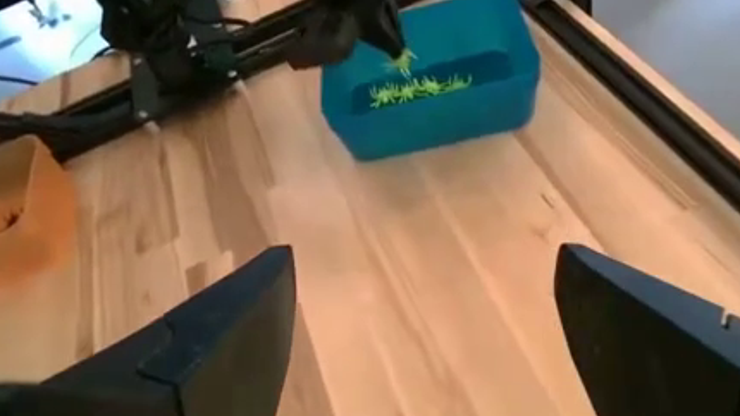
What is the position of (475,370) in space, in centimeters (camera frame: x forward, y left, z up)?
(38.0, -7.1, -10.8)

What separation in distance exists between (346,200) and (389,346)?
0.14 m

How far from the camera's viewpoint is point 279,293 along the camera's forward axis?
9.2 cm

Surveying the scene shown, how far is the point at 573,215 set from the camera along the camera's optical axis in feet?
1.39

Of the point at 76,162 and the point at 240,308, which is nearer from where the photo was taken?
the point at 240,308

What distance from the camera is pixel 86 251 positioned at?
1.769ft

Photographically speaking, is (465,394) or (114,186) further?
(114,186)

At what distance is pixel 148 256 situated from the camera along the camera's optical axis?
515mm

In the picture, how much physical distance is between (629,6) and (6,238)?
1.86 meters

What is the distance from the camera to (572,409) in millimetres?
350

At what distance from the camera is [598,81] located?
49.5 cm

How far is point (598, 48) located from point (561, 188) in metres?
0.16

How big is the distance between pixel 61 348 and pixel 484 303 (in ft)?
1.16

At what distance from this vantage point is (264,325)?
3.38 inches

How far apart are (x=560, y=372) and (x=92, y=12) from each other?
9.608ft

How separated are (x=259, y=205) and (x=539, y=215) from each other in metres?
0.25

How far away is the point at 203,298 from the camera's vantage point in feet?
0.27

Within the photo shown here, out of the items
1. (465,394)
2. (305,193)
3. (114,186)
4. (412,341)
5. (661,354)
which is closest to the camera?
(661,354)

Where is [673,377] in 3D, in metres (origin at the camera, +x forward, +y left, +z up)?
(0.071, -0.039, -0.021)

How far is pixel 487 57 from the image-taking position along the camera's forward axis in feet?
1.79

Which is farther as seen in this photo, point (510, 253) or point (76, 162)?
point (76, 162)

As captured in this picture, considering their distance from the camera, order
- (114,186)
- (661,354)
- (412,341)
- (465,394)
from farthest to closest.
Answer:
(114,186) → (412,341) → (465,394) → (661,354)

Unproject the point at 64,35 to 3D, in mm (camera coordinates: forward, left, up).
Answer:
(2607, 1446, 820)
